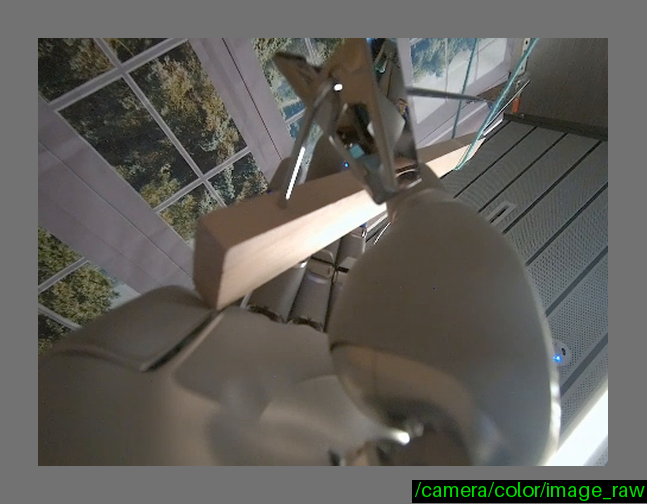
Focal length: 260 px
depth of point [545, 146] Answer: Around 1668 millimetres
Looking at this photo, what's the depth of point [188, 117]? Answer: Around 532 millimetres
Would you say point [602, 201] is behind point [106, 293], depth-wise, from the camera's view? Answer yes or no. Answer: Yes
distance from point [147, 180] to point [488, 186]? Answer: Around 1811 millimetres
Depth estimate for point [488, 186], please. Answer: Around 1650 millimetres
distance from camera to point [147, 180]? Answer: Around 548 millimetres
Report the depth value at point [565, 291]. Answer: Around 1140 millimetres
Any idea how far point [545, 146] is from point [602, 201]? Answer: Around 527 millimetres
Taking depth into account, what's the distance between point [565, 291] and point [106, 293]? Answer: Around 1679 millimetres
